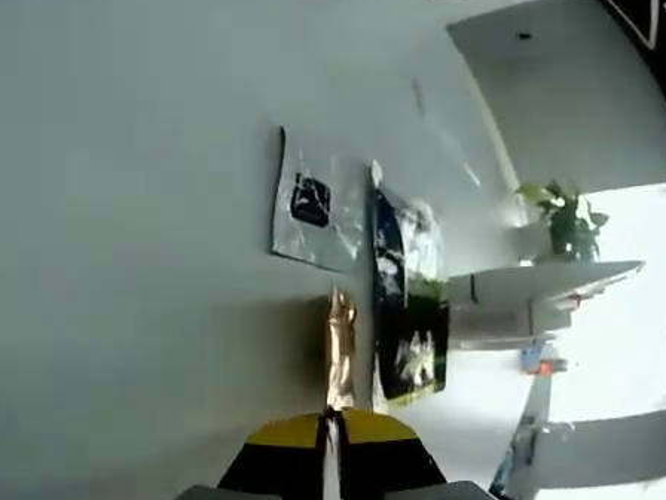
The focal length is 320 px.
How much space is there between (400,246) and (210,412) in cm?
15.4

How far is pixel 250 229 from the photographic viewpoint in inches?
4.77

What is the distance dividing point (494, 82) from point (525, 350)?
253.7cm

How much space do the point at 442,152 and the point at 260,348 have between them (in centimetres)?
31.4

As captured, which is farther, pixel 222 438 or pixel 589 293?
pixel 589 293

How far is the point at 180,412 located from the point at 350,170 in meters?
0.151

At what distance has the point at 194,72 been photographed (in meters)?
0.106

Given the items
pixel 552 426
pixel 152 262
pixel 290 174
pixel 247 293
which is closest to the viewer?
pixel 152 262

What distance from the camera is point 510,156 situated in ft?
7.430

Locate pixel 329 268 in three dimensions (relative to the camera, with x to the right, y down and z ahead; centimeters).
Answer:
(-0.2, 0.9, 15.4)

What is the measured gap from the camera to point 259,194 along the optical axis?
0.127m

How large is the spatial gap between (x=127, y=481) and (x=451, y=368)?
0.912 ft

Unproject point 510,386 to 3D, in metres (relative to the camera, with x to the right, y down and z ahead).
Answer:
(0.420, 0.315, 0.608)

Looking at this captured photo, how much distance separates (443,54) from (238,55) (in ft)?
1.931

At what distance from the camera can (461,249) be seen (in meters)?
0.341

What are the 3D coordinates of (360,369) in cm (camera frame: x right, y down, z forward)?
(1.5, 6.4, 16.0)

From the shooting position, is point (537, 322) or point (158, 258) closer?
point (158, 258)

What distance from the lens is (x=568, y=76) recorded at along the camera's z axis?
184.8 cm

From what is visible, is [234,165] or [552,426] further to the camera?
[552,426]

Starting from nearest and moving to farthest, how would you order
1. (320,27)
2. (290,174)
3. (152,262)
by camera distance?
(152,262), (290,174), (320,27)

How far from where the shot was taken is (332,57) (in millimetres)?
189

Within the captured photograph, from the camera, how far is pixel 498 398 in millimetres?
476

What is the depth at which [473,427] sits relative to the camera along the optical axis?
332 millimetres
